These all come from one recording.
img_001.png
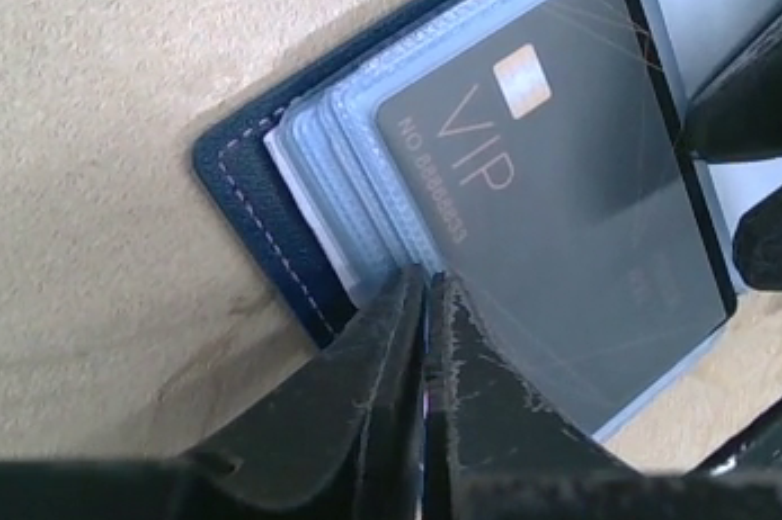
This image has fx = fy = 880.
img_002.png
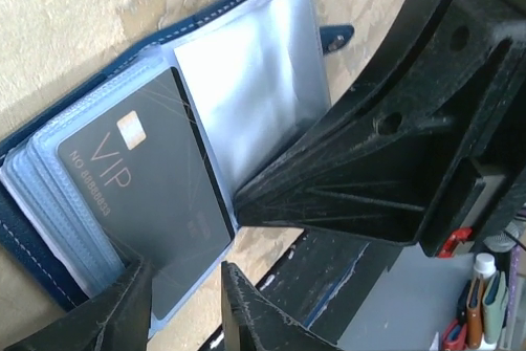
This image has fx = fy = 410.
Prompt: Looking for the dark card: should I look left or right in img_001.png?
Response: Right

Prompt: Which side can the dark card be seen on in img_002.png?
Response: Left

